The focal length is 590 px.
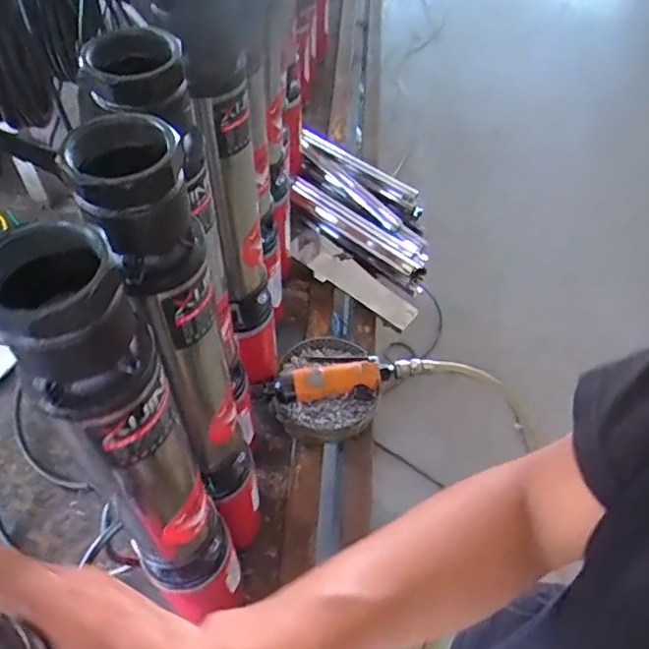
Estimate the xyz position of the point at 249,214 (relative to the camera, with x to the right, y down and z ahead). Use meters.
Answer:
(-0.071, -0.103, 0.559)

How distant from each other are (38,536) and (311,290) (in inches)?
20.35

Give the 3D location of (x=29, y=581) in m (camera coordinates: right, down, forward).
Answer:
(-0.121, 0.106, 0.243)

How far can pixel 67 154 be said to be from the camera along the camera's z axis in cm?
27.6

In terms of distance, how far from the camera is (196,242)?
1.088ft

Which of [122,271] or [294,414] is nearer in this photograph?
[122,271]

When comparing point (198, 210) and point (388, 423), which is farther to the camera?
point (388, 423)

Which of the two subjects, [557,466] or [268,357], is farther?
[268,357]

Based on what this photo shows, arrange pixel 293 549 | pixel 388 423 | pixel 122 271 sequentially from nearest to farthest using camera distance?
pixel 122 271 → pixel 293 549 → pixel 388 423

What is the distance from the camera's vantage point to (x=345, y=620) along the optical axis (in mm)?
321

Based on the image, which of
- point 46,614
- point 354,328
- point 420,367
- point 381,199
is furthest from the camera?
point 381,199

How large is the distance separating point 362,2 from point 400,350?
1.109m

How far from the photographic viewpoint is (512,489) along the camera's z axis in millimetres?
403

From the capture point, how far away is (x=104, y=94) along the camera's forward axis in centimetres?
32.5

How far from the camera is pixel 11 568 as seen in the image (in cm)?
24.3

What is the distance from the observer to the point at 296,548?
0.706 m

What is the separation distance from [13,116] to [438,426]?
4.503 feet

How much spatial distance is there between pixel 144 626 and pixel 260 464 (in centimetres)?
50.0

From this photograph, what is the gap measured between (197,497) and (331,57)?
1103mm

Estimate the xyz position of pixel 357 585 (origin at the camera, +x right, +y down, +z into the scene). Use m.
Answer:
(0.019, 0.151, 0.342)

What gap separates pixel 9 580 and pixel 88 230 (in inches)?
5.73

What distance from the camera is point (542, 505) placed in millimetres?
399

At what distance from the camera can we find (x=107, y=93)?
32.4 cm
